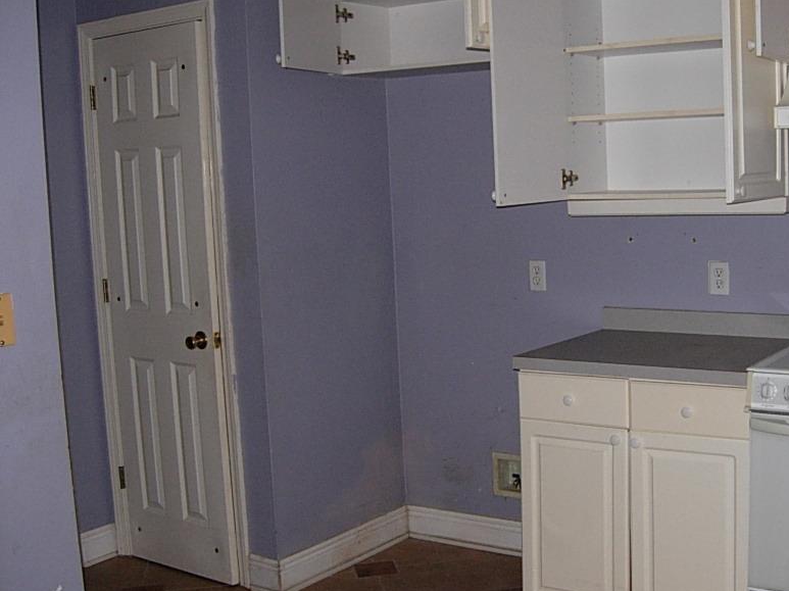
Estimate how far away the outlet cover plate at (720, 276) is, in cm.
375.2
